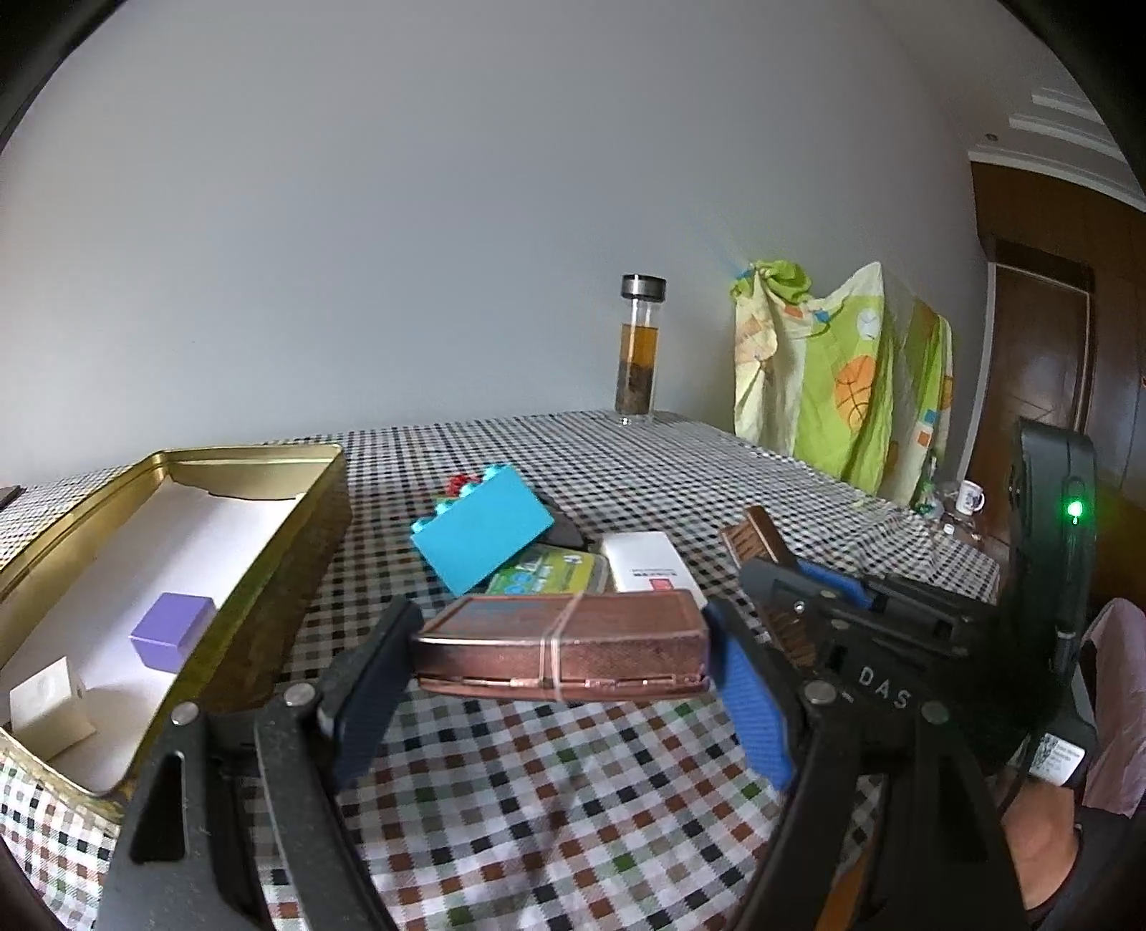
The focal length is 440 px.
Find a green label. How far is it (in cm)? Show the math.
Pixel: (548, 573)
Opposite edges: (500, 570), (607, 568)
Apparent span = sqrt((607 - 500)**2 + (570 - 568)**2) = 107 px
True span ~ 5.5 cm
Distance = focal length * true span / apparent span = 440 * 5.5 / 107 = 22.6 cm
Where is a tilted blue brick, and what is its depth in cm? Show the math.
Pixel: (483, 536)
Opposite edges: (430, 567), (529, 488)
Apparent span = sqrt((529 - 430)**2 + (567 - 488)**2) = 127 px
True span ~ 6.3 cm
Distance = focal length * true span / apparent span = 440 * 6.3 / 127 = 21.8 cm
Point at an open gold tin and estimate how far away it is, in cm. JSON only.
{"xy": [287, 566], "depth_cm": 17.8}
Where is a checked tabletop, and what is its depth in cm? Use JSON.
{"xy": [544, 780], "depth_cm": 13.0}
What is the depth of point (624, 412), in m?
0.624
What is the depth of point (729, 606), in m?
0.106
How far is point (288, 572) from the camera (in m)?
0.178
